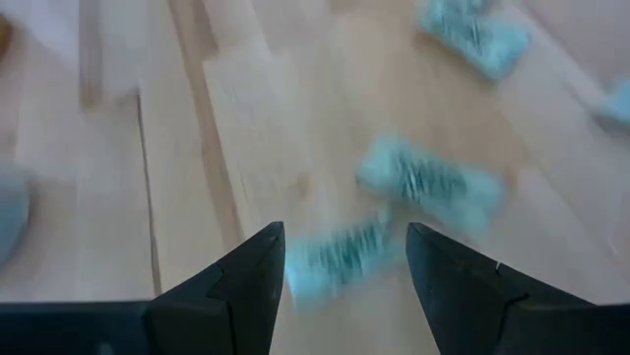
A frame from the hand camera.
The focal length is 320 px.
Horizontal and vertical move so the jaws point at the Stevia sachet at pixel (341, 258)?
left by 1 millimeter, down by 16 millimeters
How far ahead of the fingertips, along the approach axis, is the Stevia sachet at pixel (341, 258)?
11 millimeters
